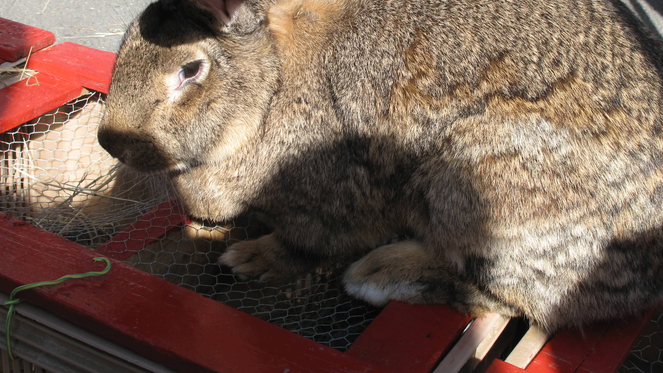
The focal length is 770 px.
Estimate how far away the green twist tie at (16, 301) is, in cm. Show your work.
Edges: (7, 353), (108, 258)
True size ≈ 29.6 cm
Size in the image = sqrt((108 - 7)^2 + (353 - 258)^2) = 139 px
Distance from the camera = focal length * true size / size in the image = 770 * 29.6 / 139 = 164.0 cm
